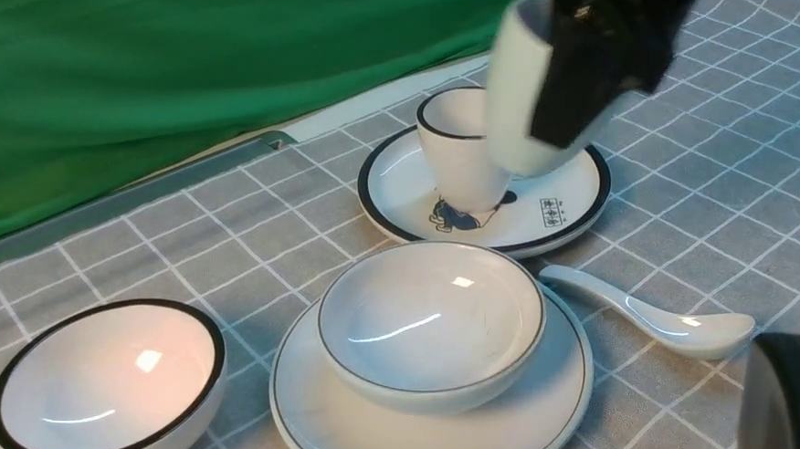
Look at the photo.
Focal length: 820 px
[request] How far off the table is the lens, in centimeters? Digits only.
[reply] 36.9
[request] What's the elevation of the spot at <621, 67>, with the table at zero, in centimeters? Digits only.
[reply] 20.6
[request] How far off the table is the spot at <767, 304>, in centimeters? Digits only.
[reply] 0.0
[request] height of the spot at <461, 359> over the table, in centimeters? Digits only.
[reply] 2.3
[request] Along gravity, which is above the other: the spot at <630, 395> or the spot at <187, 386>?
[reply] spot at <187, 386>
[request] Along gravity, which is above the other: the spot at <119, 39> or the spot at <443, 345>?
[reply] spot at <119, 39>
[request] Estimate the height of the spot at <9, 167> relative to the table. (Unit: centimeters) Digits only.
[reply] 4.4
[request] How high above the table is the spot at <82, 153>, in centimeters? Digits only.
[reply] 3.6
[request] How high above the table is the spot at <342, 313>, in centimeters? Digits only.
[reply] 4.4
